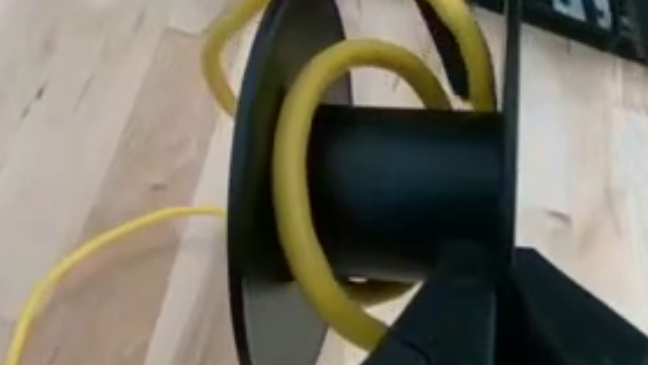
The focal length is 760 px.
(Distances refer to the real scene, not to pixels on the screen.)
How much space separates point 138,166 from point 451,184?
30.3 cm

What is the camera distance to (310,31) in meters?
0.133

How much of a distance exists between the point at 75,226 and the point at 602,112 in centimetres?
35.9

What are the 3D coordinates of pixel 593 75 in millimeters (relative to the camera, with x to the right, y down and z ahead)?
(204, -81, 545)

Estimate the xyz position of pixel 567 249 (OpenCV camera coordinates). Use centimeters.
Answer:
(14.8, 4.1, 44.3)

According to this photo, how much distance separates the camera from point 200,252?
0.379 metres

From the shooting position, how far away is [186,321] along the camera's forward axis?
0.357 metres

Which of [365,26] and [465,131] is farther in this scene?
[365,26]

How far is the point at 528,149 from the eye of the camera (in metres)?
0.481

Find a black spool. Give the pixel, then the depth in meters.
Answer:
(375, 198), 0.117 meters

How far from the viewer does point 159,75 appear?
0.433 metres

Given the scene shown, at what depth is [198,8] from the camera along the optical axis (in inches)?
18.51

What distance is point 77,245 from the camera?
36.4 centimetres

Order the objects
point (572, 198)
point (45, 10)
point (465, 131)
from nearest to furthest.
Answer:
point (465, 131) < point (45, 10) < point (572, 198)

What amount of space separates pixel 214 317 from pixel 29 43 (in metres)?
0.183

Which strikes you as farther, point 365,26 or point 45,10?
point 365,26

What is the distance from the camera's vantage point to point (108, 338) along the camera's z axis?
1.129 feet
